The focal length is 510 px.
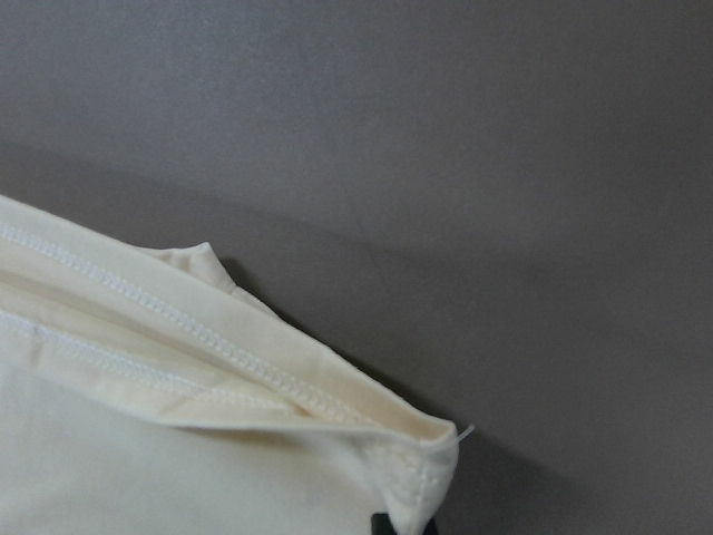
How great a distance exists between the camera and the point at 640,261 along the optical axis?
0.161 metres

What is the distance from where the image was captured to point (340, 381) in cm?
16.7

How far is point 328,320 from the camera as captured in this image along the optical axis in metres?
0.183

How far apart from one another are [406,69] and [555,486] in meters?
0.147

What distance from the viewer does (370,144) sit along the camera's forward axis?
17.9cm

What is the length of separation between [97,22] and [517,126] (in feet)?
0.552

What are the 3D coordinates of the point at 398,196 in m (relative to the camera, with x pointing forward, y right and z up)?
(0.177, 0.014, 0.024)

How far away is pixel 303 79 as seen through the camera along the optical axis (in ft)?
0.608

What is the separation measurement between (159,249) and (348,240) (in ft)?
0.244

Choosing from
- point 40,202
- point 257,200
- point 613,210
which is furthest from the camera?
point 40,202

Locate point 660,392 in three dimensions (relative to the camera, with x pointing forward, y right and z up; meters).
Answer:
(0.159, 0.094, -0.039)

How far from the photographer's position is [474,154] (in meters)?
0.172

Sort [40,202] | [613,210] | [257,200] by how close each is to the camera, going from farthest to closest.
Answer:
[40,202], [257,200], [613,210]

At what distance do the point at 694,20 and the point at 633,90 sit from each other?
0.088 ft

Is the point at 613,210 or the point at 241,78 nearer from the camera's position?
the point at 613,210

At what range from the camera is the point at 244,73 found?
0.625 feet

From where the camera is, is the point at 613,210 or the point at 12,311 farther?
the point at 12,311

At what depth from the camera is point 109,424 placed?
7.69 inches

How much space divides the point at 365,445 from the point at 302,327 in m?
0.047

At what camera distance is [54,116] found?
20.9 cm

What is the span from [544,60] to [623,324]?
0.290 ft

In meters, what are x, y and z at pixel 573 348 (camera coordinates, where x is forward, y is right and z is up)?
(0.165, 0.069, -0.026)

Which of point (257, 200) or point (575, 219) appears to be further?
point (257, 200)
